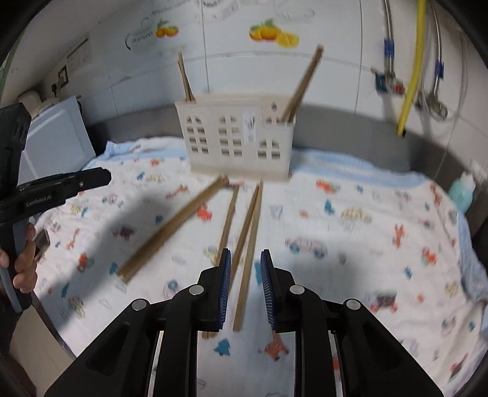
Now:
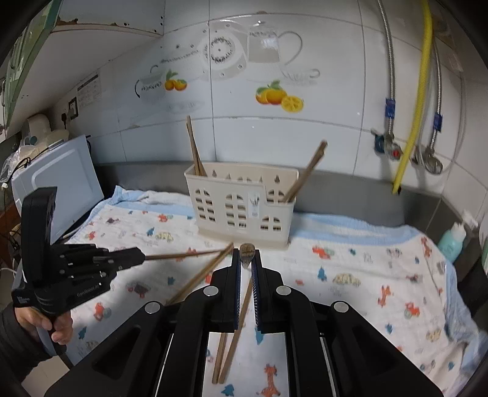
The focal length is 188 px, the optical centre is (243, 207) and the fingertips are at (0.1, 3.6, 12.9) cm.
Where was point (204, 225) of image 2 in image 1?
[197, 160]
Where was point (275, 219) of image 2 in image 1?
[274, 144]
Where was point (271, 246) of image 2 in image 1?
[271, 178]
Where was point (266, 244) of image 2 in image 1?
[265, 175]
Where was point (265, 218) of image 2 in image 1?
[262, 142]
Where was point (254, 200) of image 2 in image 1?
[249, 120]
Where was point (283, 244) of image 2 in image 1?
[283, 175]
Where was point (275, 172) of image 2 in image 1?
[271, 98]
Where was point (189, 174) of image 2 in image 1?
[179, 103]
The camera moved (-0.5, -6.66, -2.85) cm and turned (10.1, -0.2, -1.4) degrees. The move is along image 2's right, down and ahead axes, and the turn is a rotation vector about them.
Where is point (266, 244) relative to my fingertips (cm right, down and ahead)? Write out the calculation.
Match in image 1: (265, 175)
Lens distortion: small
Without the rotation = (265, 175) rotated by (-10.1, 0.2, 1.4) degrees = (266, 209)
Parallax in y = 209 − 244 = -35 px
Pixels from centre = 209 − 207 = 2 px
Depth = (focal length × move down − pixels from centre × move ahead) ÷ parallax = (188 × (-6.66) − 2 × (-2.85)) ÷ (-35) = (-1252.08 − (-5.7)) ÷ (-35) = -1246.38 ÷ (-35) = 35.6 cm
Right of the camera ≈ 4.4 cm
Down from the camera ≈ 7.1 cm
From the fingertips = (right, down, depth) − fingertips = (4.4, 7.1, 35.6) − (0.1, 3.6, 12.9) = (4.3, 3.5, 22.7) cm
Would closing now pinch that exact spot? no
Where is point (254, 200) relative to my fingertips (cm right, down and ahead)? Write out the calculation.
Match in image 1: (249, 120)
Lens distortion: too large to triangulate
Depth by eye ≈ 30.0 cm
Right of the camera = (x − centre x) × depth ÷ focal length = (254 − 243) × 30.0 ÷ 188 = 1.8 cm
Down from the camera = (y − centre y) × depth ÷ focal length = (200 − 207) × 30.0 ÷ 188 = -1.1 cm
From the fingertips = (right, down, depth) − fingertips = (1.8, -1.1, 30.0) − (0.1, 3.6, 12.9) = (1.7, -4.7, 17.1) cm
Would closing now pinch that exact spot? no
